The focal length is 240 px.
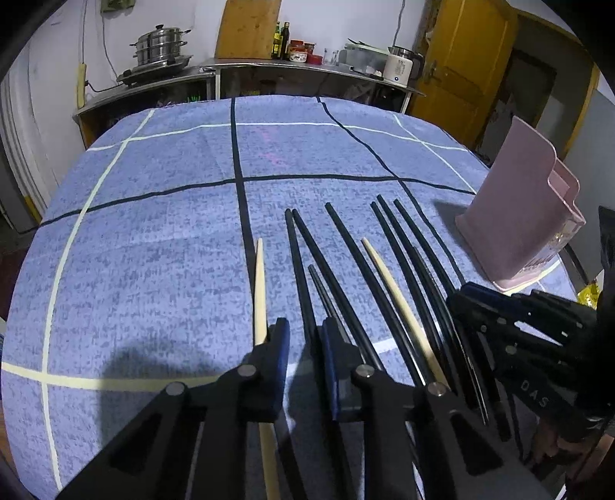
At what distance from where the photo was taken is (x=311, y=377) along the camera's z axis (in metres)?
0.112

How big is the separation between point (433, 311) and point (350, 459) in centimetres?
11.1

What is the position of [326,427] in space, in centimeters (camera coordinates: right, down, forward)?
(1.1, 8.1, 9.7)

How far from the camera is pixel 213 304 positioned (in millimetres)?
127

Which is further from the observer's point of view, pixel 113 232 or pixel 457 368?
pixel 113 232

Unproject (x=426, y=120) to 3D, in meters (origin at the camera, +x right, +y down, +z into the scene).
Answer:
(0.818, -0.962, 1.216)

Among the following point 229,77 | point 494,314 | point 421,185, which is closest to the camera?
point 494,314

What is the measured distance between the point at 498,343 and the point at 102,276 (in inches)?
10.00

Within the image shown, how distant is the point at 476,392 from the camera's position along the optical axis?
0.357ft

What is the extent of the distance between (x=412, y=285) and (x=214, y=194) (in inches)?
6.65

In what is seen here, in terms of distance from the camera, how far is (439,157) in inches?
13.09

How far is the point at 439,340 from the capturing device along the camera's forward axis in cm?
13.2

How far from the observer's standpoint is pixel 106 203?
0.519 ft

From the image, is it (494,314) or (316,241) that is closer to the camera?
(494,314)

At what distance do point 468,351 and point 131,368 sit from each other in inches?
8.36

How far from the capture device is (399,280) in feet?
0.516

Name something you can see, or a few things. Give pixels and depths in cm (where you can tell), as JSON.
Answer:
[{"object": "black chopstick", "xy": [298, 269], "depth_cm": 15.0}, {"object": "blue checked tablecloth", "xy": [153, 239], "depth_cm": 14.5}, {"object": "metal counter", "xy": [256, 62]}, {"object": "wooden chopstick", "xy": [260, 289], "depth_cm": 13.6}, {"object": "steamer pot", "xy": [161, 44]}, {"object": "yellow door", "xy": [461, 57]}]

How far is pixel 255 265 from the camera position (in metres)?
0.147
